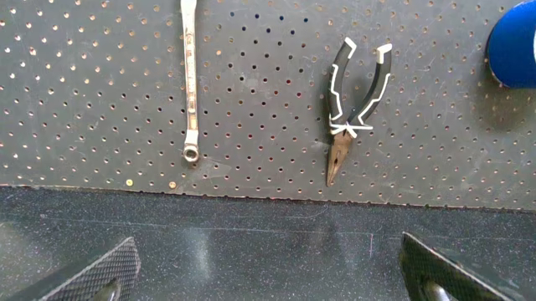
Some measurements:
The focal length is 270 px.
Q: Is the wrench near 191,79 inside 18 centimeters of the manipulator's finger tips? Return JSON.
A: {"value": false}
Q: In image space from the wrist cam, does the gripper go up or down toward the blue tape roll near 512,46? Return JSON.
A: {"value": "up"}
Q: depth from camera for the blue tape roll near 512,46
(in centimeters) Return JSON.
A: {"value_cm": 26.8}
